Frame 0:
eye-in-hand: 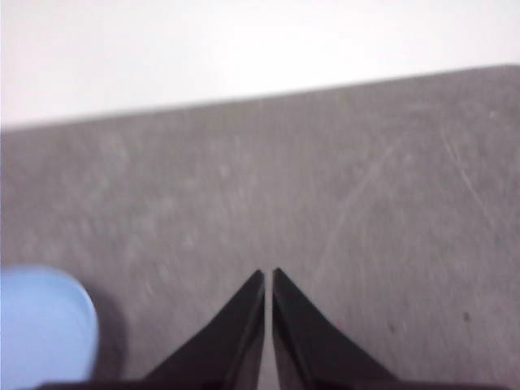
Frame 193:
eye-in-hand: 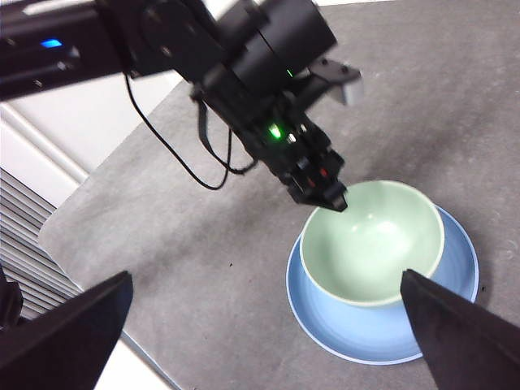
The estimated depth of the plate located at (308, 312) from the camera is 40.4 cm.
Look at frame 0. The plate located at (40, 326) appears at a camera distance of 28.5 cm.
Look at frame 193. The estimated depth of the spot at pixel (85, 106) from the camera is 129.5 cm.
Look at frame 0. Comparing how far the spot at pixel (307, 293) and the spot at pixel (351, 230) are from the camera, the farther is the spot at pixel (351, 230).
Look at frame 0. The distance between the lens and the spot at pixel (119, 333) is 27.8 cm.
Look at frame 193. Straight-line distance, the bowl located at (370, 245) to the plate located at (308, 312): 10.1 cm.
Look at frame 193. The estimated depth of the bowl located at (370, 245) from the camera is 40.1 cm.
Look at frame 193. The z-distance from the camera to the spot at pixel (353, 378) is 36.2 cm.
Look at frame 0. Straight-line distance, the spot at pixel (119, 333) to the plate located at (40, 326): 6.4 cm.
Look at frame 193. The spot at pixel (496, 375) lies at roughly 7.8 cm from the camera.
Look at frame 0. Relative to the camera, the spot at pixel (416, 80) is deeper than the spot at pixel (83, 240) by 31.9 cm.
